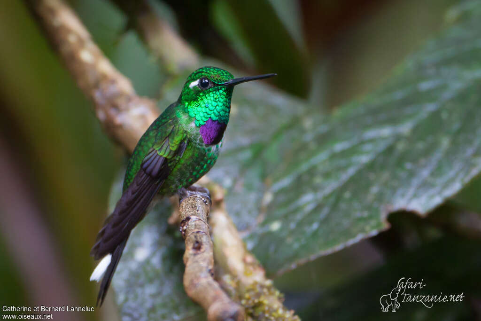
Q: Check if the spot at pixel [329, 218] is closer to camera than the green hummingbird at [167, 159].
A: no
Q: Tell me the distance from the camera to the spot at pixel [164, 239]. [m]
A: 0.255
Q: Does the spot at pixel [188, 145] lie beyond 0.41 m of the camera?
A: no
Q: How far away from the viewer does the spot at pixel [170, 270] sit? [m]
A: 0.245
